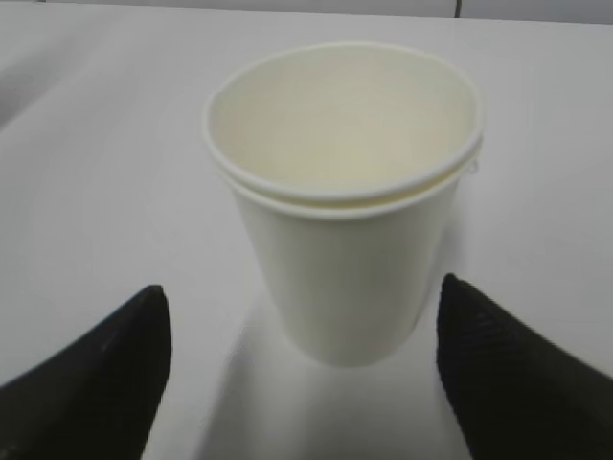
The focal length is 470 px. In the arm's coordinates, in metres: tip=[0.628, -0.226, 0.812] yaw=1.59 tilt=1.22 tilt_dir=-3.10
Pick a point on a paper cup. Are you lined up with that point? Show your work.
Paper cup: pixel (344, 205)
Going straight down, the gripper lands at: (304, 311)
Gap right in the image ≈ 0.010 m
Gap up in the image ≈ 0.004 m
Image right, in the arm's axes = (cos(yaw), sin(yaw)) = (cos(1.59), sin(1.59)) = (-0.019, 1.000)
Image up, in the arm's axes = (-sin(yaw), cos(yaw)) = (-1.000, -0.019)
Move = gap right × image right + gap up × image up = 0.010 × (-0.019, 1.000) + 0.004 × (-1.000, -0.019) = (-0.004, 0.010) m
New position = tip + move = (0.628, -0.226) + (-0.004, 0.010) = (0.624, -0.216) m
Length of the move = √((-0.004)² + 0.010²) = 0.011 m
Lined up (within 0.02 m)? 0.011 < 0.02, so yes
